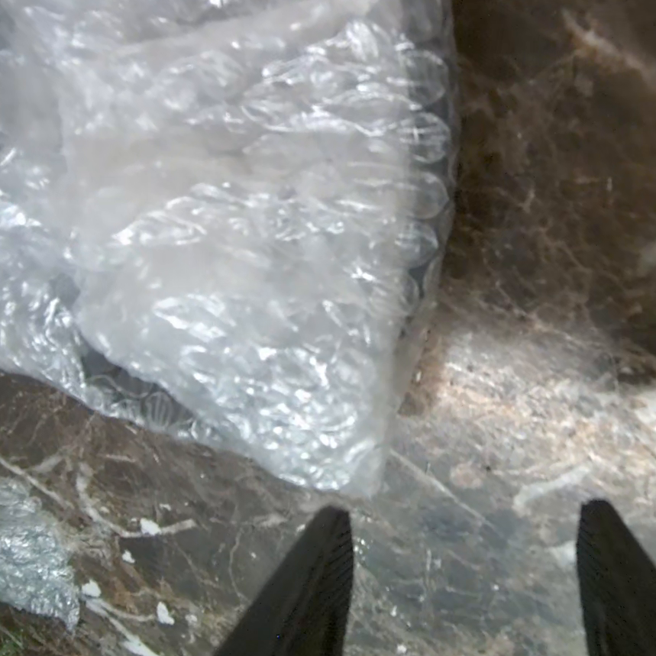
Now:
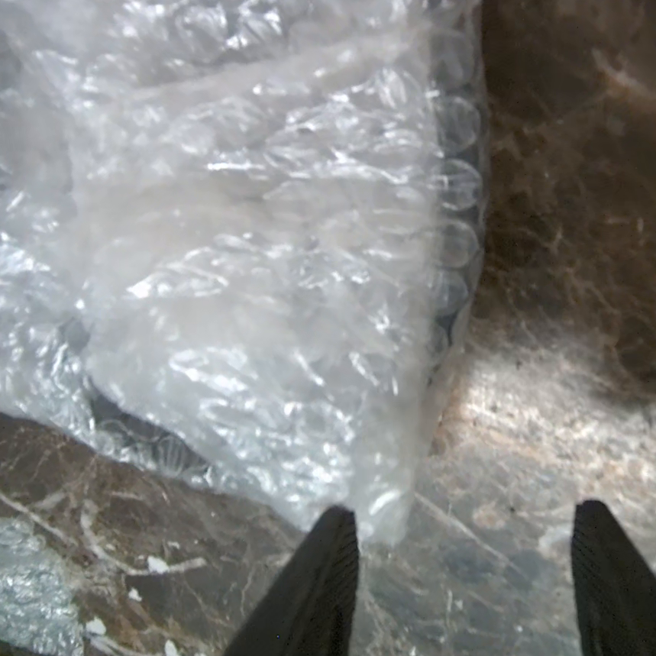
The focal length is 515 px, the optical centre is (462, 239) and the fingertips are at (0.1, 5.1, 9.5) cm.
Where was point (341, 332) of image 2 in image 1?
[318, 284]
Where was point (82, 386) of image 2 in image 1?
[72, 341]
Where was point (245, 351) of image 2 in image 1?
[223, 298]
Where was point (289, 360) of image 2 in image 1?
[267, 310]
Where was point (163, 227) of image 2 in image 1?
[146, 178]
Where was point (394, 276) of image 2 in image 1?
[366, 227]
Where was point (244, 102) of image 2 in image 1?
[223, 56]
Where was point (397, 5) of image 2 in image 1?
out of view
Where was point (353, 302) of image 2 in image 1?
[329, 254]
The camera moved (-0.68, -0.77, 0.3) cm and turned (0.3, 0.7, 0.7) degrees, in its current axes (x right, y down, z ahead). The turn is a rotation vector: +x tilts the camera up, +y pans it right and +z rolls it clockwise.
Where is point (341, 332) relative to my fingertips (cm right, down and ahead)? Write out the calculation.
Match in image 1: (318, 284)
Lens distortion: small
Corrected for the turn = (318, 284) rotated by (-0.3, -0.7, -0.7) degrees = (312, 289)
Shift in y = 289 − 332 = -43 px
Pixels from centre = 289 − 239 = 50 px
Depth = (focal length × move down − pixels from centre × move ahead) / shift = (515 × (-0.77) − 50 × 0.3) / (-43) = (-396.55 − 15) / (-43) = -411.55 / (-43) = 9.6 cm
Right of the camera = (x − centre x) × depth / focal length = (341 − 462) × 9.6 / 515 = -2.3 cm
Down from the camera = (y − centre y) × depth / focal length = (332 − 239) × 9.6 / 515 = 1.7 cm
Offset = (right, down, depth) − fingertips = (-2.3, 1.7, 9.6) − (0.1, 5.1, 9.5) = (-2.4, -3.4, 0.1) cm
Would the fingertips close on that exact spot? no
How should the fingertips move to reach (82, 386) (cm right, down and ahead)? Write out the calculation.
Match in image 1: (72, 341)
Lens distortion: small
Corrected for the turn = (72, 341) rotated by (-0.3, -0.7, -0.7) degrees = (63, 350)
Shift in y = 350 − 386 = -36 px
Pixels from centre = 350 − 239 = 111 px
Depth = (focal length × move down − pixels from centre × move ahead) / shift = (515 × (-0.77) − 111 × 0.3) / (-36) = (-396.55 − 33.3) / (-36) = -429.85 / (-36) = 11.9 cm
Right of the camera ≈ -8.8 cm
Down from the camera ≈ 3.2 cm
Offset = (right, down, depth) − fingertips = (-8.8, 3.2, 11.9) − (0.1, 5.1, 9.5) = (-8.9, -1.9, 2.4) cm
Would the fingertips close on that exact spot? no
